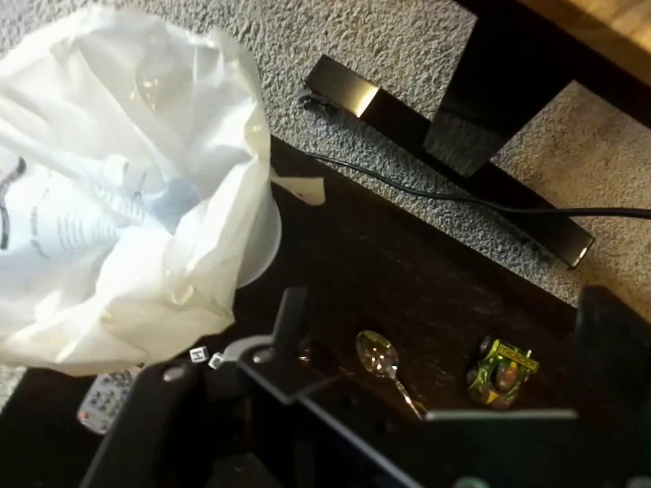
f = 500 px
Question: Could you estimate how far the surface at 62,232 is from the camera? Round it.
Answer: 0.39 meters.

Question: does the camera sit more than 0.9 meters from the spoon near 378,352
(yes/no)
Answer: No.

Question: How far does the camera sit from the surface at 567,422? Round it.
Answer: 0.09 meters.

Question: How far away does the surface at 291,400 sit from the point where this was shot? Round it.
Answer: 0.09 meters.

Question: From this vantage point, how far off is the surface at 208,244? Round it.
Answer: 0.33 meters.

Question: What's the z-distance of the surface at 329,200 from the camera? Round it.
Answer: 0.64 meters.

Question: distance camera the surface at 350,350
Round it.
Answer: 0.62 meters.

